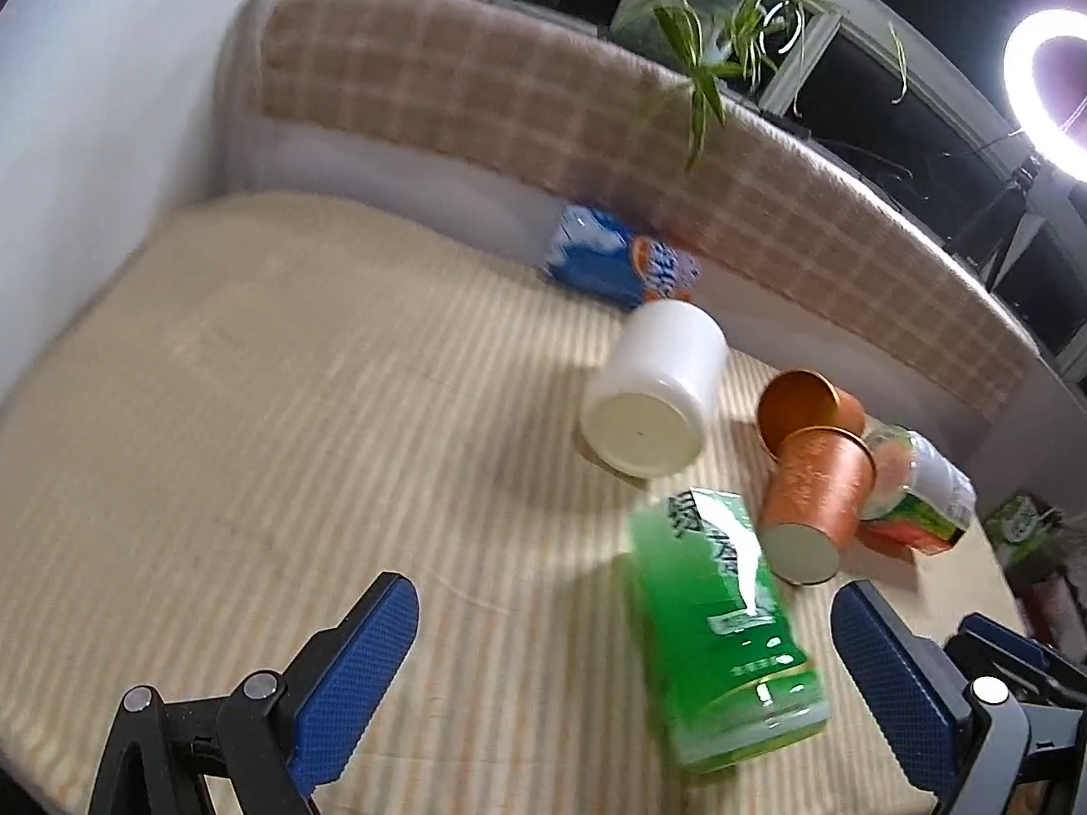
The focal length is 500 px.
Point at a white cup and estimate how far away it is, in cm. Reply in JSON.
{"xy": [655, 397], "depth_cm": 24.8}
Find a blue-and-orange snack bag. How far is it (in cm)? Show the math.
Location: (618, 266)
Edges: (608, 304), (634, 232)
Size in pixels = √((634 - 608)² + (304 - 232)²) = 77 px
Actual size ≈ 6.3 cm
Depth = focal length × actual size / size in pixels = 500 × 6.3 / 77 = 40.9 cm
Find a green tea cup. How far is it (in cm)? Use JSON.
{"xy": [720, 617], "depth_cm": 18.4}
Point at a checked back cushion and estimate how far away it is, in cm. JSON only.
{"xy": [536, 119], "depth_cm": 33.5}
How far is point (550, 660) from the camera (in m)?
0.199
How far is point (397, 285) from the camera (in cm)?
31.2
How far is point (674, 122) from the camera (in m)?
0.341
